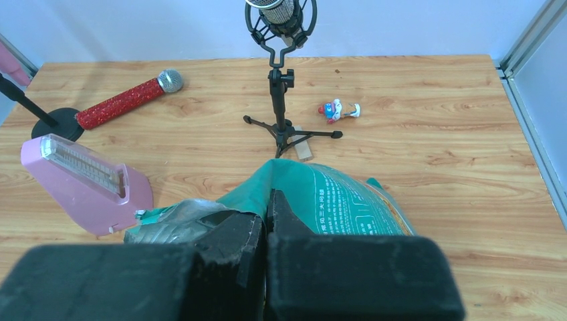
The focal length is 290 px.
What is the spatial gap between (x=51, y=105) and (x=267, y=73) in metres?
0.514

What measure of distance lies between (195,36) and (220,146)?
0.915ft

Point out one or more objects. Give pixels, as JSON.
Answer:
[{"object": "bag", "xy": [334, 194]}]

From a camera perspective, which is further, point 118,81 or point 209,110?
point 118,81

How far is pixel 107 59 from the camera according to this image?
0.732 meters

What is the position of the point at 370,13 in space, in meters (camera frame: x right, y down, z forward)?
(0.183, -0.297, 0.580)

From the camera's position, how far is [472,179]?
493 millimetres

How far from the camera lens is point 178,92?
658mm

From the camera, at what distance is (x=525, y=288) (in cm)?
40.5

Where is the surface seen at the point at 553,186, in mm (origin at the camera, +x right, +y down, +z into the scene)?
(484, 49, 504)

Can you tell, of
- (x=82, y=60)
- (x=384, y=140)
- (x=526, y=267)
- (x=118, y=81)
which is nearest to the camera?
(x=526, y=267)

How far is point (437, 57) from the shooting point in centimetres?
64.8

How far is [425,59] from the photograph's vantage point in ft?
2.119

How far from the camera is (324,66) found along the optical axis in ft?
2.168

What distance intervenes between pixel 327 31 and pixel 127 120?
480mm

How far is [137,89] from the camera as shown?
617 millimetres

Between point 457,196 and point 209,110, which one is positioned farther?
point 209,110

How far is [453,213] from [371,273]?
1.703 feet
